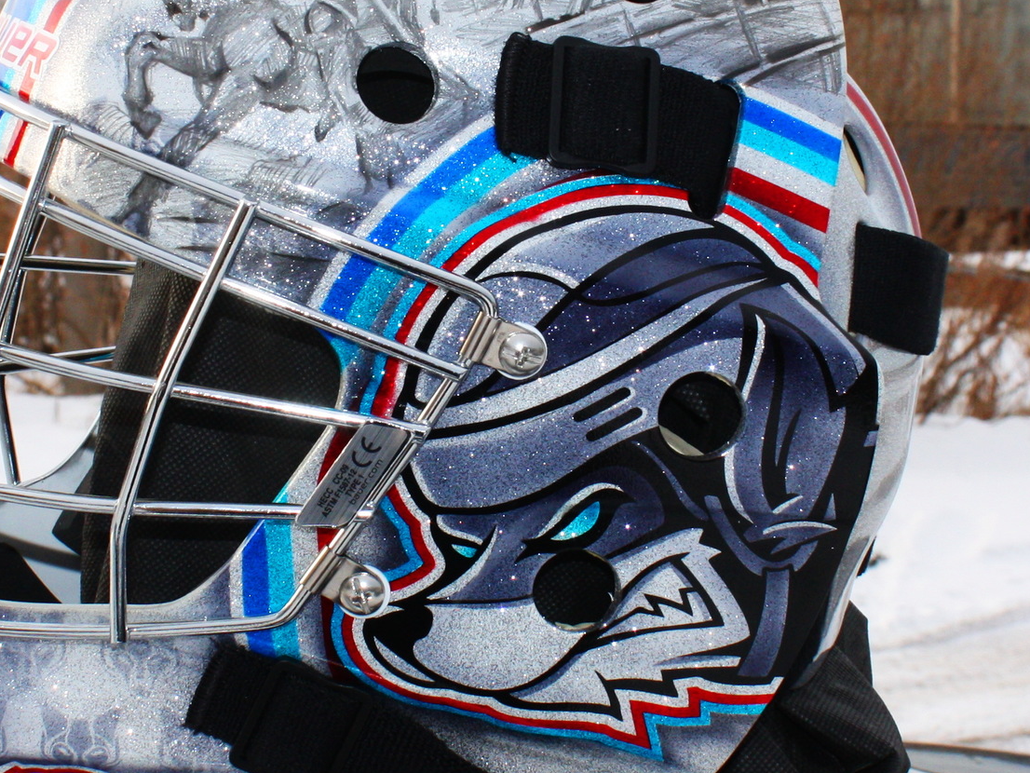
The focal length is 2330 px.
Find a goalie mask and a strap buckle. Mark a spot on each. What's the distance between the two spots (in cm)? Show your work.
Goalie mask: pixel (347, 371), depth ≈ 58.7 cm
Strap buckle: pixel (614, 102), depth ≈ 57.7 cm
Offset across the image ≈ 9.4 cm
Depth offset = 58.7 - 57.7 = 1.0 cm
Total distance = √(offset across the image² + depth offset²) = √(9.4² + 1.0²) = 9.5 cm
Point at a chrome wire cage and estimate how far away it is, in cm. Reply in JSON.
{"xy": [91, 368], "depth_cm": 58.4}
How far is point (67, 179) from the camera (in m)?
0.583
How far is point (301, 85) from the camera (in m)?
0.583
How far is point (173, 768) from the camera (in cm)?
59.8
